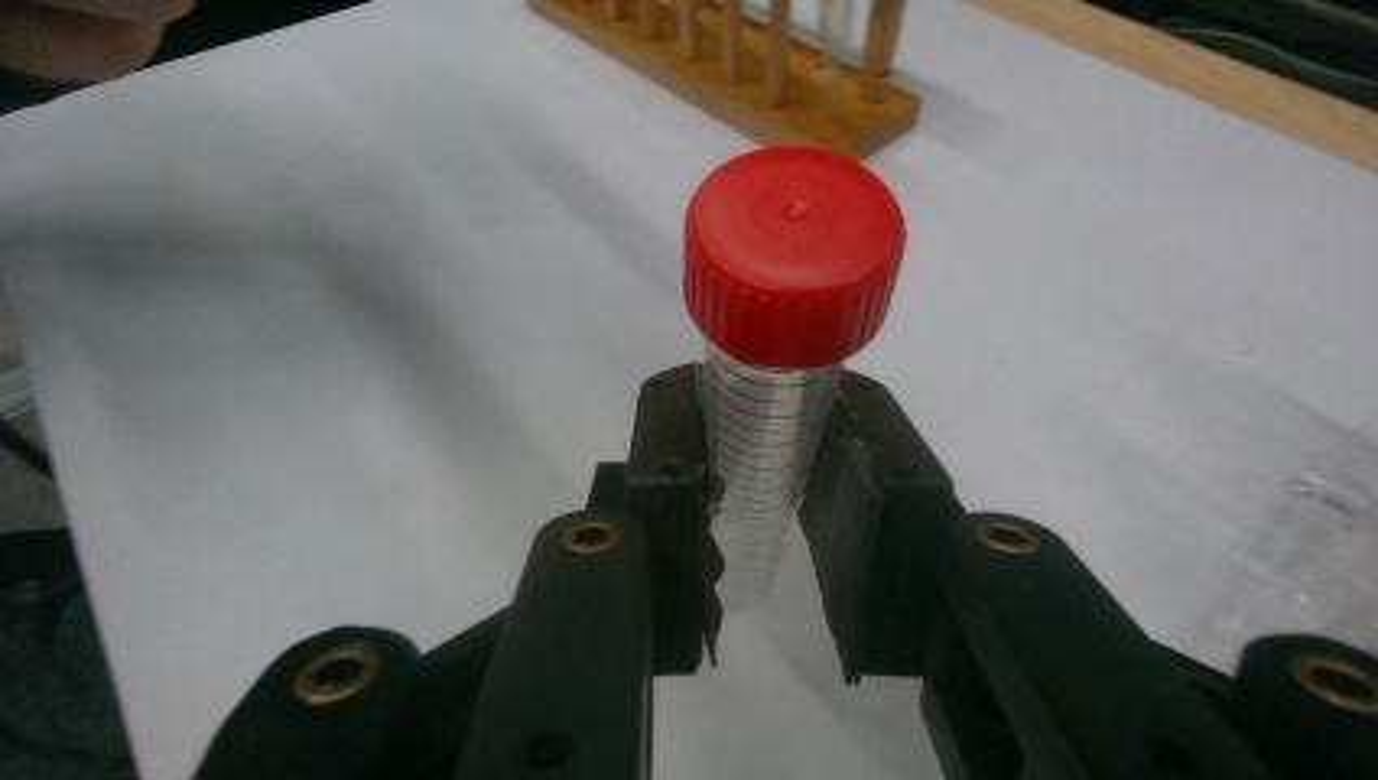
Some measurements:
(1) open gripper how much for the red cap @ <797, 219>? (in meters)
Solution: 0.017 meters.
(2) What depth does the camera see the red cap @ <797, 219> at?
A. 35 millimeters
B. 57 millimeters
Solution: B.
